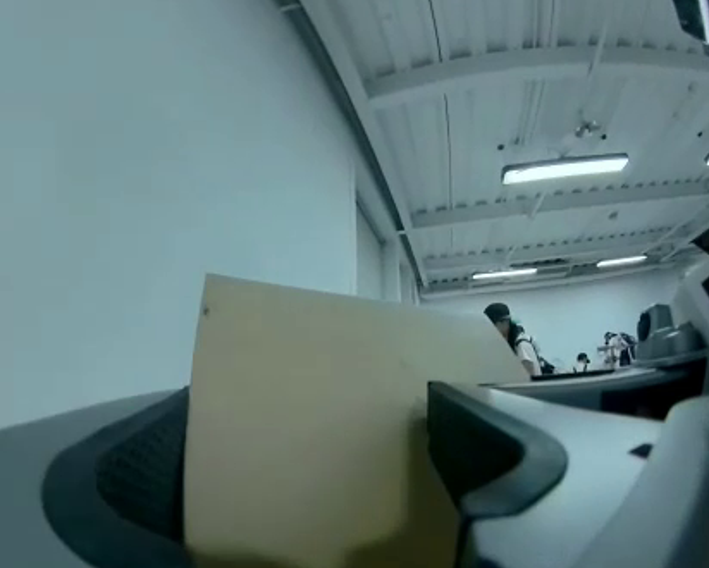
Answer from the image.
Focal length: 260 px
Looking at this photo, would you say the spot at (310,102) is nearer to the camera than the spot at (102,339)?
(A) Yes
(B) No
B

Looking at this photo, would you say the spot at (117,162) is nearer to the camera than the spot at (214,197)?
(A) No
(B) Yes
B

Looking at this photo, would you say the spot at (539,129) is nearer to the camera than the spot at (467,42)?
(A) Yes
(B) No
B

